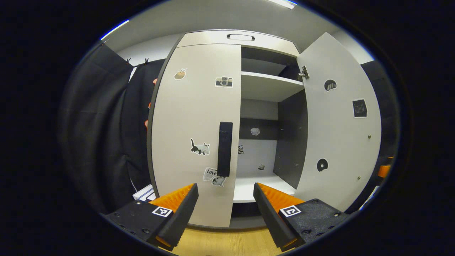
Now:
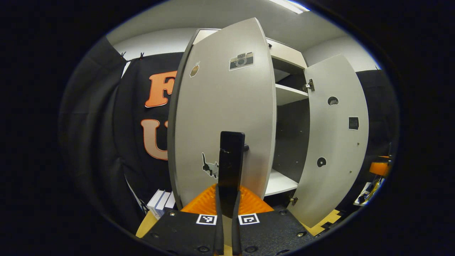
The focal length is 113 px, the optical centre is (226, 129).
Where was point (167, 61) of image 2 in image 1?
hidden
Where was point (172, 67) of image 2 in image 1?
hidden
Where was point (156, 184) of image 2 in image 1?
hidden
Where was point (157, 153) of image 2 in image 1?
hidden
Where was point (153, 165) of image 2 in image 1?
hidden
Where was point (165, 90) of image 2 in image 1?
hidden
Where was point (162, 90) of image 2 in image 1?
hidden
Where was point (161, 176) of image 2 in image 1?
hidden
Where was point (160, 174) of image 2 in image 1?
hidden
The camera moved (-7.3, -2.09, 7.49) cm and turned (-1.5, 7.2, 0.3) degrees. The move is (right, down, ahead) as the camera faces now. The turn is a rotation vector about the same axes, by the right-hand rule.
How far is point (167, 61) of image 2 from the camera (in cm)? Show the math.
Match in image 1: hidden, so can't triangulate
Depth ≈ 30.0 cm
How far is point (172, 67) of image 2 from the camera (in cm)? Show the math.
Match in image 1: hidden, so can't triangulate
Depth ≈ 30.6 cm
